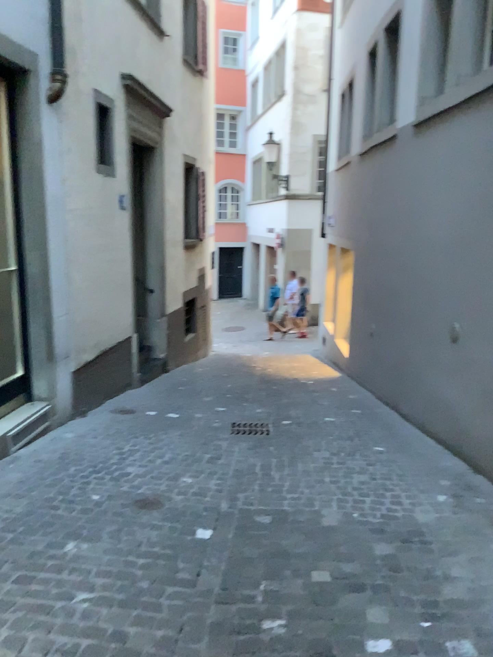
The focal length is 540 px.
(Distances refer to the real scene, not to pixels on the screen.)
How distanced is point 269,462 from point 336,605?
188 centimetres

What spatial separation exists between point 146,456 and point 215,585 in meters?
1.80

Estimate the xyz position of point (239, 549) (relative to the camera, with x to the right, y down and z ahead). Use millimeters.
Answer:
(-34, 1155, 2752)

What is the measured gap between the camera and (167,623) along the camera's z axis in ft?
6.98

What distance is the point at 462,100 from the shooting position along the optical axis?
4156 mm

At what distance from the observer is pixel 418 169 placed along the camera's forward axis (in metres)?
4.98

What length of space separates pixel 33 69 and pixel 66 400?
2727 mm

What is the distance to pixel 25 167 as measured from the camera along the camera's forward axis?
4.27m

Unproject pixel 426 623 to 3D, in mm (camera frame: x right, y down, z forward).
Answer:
(713, 1194, 2143)

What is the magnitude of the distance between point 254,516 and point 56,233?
2860 mm

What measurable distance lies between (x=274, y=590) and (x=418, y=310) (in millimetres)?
3256

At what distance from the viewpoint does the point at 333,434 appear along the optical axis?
16.2 ft

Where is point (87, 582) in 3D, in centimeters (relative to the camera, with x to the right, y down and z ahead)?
(-69, 114, 237)

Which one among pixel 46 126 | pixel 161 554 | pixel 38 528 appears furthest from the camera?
pixel 46 126

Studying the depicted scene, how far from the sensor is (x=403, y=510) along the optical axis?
326 centimetres

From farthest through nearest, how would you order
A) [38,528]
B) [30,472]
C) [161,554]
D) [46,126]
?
[46,126], [30,472], [38,528], [161,554]

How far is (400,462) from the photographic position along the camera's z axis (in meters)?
4.16

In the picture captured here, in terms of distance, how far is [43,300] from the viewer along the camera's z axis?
179 inches

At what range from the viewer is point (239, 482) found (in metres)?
3.70

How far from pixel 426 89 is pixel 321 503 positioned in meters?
3.60

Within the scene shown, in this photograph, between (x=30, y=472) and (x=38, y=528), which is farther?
(x=30, y=472)
